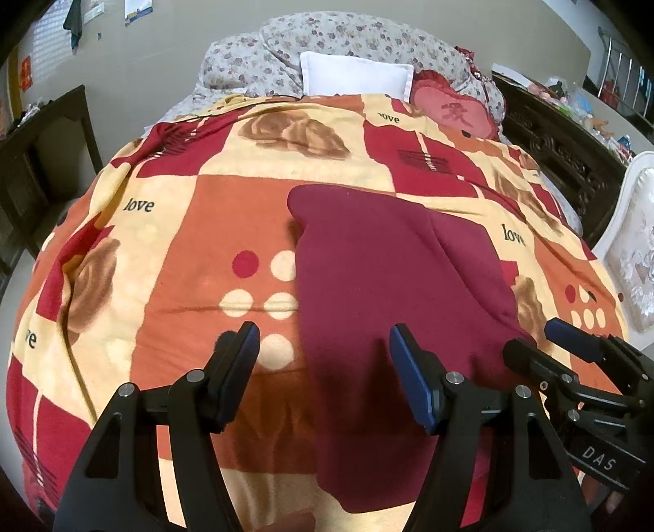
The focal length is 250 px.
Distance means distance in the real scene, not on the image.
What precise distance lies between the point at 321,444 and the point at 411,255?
0.467 feet

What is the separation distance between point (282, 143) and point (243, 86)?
2.086 ft

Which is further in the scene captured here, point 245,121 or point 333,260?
point 245,121

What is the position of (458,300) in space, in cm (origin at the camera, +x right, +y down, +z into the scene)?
(9.8, 2.4, 16.3)

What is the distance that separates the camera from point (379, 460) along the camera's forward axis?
0.10 metres

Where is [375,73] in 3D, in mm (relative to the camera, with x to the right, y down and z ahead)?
(180, -671, 669)

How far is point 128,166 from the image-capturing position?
27.6 centimetres

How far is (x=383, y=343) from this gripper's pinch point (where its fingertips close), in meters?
0.04

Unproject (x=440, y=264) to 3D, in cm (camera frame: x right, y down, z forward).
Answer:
(9.0, -0.3, 18.0)

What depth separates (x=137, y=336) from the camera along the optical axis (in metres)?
0.17

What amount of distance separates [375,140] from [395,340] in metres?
0.45

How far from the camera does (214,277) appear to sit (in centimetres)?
22.9

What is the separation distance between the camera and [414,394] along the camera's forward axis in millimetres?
79

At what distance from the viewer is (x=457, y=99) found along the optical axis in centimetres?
72.9

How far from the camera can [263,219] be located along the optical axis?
27.4 cm

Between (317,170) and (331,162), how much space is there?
0.03 metres

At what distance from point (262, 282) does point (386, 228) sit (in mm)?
125

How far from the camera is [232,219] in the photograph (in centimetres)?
26.9

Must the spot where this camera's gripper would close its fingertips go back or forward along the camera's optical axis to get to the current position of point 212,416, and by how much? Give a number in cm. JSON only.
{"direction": "back", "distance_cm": 7.3}

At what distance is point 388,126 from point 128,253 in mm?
535

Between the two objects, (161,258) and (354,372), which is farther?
(161,258)

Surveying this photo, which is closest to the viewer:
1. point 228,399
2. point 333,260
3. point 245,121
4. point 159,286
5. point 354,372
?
point 228,399

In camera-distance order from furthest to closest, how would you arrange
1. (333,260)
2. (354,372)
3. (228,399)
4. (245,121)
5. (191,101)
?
(191,101) > (245,121) > (333,260) > (354,372) > (228,399)

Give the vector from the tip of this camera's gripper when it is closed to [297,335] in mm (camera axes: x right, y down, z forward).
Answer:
(-22, 23, 77)

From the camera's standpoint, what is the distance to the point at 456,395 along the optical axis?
0.212 feet

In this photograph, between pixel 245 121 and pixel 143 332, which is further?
pixel 245 121

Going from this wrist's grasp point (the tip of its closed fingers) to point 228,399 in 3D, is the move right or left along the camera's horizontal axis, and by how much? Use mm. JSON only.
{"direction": "left", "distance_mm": 30}
